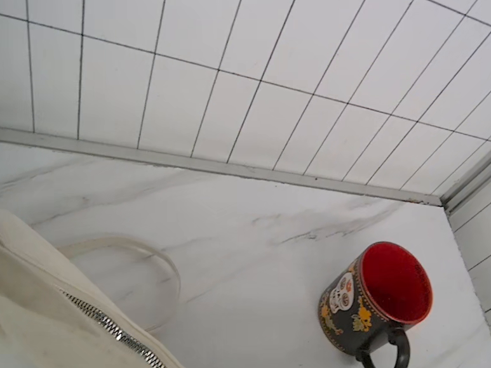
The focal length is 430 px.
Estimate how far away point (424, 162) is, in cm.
74.9
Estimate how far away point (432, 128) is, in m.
0.675
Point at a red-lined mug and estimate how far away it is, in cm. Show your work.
Location: (356, 307)
Edge pixels: (345, 353), (422, 267)
Apparent size = √((422 − 345)² + (353 − 267)²) = 115 px
True size ≈ 14.1 cm
Depth = focal length × true size ÷ apparent size = 430 × 14.1 ÷ 115 = 52.7 cm
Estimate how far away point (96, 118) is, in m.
0.532
